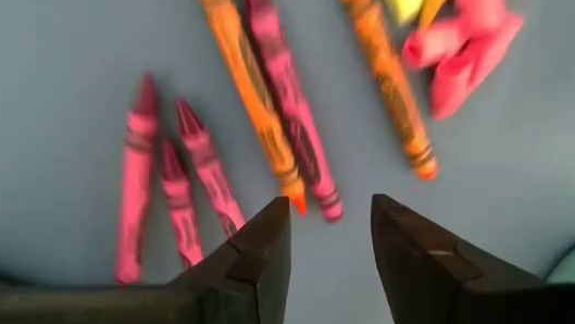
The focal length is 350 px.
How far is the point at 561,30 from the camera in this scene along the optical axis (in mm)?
125

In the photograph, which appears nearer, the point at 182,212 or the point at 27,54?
the point at 27,54

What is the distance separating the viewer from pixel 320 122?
0.408 feet

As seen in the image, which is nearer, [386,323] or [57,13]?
[57,13]

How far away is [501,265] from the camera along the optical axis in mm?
63

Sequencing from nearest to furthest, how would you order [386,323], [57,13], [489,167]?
1. [57,13]
2. [489,167]
3. [386,323]

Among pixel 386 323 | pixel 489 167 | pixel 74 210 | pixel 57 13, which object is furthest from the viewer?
pixel 386 323

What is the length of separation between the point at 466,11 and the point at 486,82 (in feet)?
0.11

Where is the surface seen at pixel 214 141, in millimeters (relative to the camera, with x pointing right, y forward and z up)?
(-25, 121, 7)

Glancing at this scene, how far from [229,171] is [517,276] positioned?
9.2cm

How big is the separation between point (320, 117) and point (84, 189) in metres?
0.08

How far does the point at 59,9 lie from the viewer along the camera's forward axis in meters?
0.10

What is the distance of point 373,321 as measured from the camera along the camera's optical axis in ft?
0.59

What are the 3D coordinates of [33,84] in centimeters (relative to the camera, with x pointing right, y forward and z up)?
(-7.4, 10.3, 2.3)

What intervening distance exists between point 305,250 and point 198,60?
0.289 feet

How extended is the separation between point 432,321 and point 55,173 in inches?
4.62

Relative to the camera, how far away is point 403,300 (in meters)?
0.08

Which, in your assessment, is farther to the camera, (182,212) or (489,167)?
(489,167)

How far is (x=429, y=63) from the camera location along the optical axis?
0.368 feet

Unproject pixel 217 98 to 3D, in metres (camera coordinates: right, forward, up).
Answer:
(-0.022, 0.114, 0.021)

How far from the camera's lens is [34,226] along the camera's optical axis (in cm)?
12.4

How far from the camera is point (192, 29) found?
0.10 meters

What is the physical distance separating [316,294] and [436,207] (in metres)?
0.07
